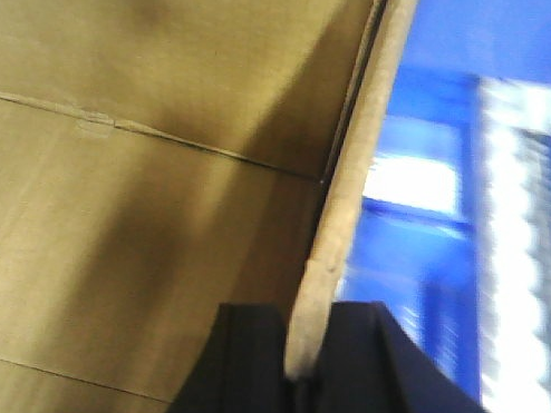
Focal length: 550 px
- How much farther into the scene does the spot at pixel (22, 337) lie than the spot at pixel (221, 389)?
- By about 7.7 inches.
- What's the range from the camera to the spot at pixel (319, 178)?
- The camera is 13.2 inches from the spot at pixel (319, 178).
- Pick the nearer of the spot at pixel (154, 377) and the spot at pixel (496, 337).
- Pretty sure it's the spot at pixel (154, 377).
